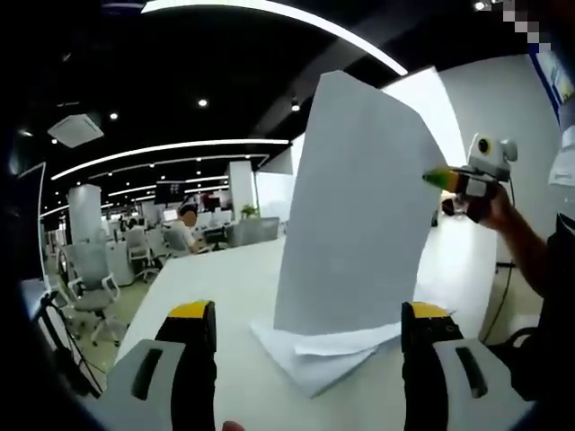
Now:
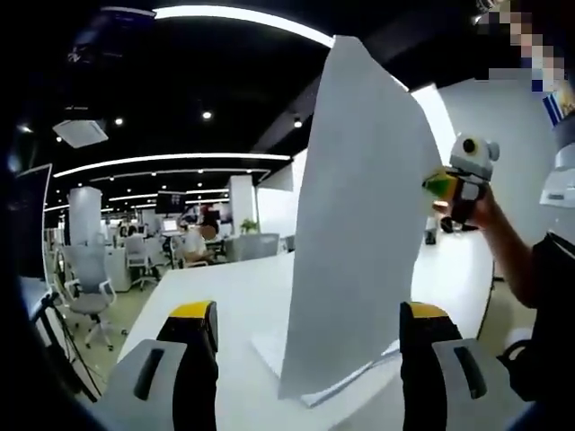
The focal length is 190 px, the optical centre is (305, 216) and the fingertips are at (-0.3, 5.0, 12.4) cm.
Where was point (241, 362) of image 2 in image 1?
[240, 345]
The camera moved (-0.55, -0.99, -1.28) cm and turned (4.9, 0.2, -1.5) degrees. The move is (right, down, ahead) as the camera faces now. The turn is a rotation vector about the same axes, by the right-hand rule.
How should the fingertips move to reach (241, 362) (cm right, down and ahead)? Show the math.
In image 1: (240, 345)
Lens distortion: too large to triangulate
Depth by eye ≈ 24.4 cm
Right of the camera ≈ -11.2 cm
Down from the camera ≈ 25.5 cm
From the fingertips = (right, down, depth) - fingertips = (-11.2, 25.5, 24.4) - (-0.3, 5.0, 12.4) = (-10.9, 20.5, 12.0) cm
Between the fingers? no
